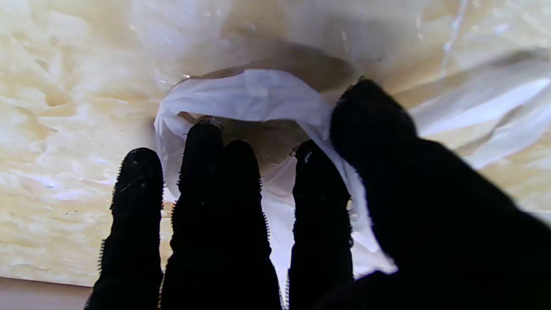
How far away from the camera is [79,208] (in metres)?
0.19

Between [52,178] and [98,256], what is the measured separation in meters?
0.15

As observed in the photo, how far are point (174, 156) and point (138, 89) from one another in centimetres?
4.0

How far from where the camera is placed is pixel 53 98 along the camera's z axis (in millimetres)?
112

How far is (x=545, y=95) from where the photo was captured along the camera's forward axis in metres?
0.11

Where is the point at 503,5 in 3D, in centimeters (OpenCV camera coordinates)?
(6.9, -4.6, 8.1)

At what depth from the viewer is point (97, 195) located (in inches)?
6.98

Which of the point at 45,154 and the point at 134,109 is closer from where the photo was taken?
the point at 134,109

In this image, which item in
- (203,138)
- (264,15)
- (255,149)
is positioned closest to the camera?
(264,15)

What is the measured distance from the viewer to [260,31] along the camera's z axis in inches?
3.48

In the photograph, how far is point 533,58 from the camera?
0.10 m

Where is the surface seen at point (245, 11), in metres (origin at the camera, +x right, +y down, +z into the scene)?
(-0.010, -0.047, 0.084)

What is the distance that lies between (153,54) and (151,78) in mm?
12

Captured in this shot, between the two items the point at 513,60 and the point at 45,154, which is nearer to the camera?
the point at 513,60

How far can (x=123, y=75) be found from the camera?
10.3 cm

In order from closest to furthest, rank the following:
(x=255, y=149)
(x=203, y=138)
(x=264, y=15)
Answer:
(x=264, y=15) < (x=203, y=138) < (x=255, y=149)

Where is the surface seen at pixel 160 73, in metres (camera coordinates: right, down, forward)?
(-0.046, -0.032, 0.102)

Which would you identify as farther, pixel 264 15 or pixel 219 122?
pixel 219 122

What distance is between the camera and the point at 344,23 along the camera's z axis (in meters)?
0.09

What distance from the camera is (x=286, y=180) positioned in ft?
0.49

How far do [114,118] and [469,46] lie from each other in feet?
0.48

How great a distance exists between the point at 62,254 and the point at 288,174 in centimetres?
28.8

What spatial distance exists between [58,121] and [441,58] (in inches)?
6.68
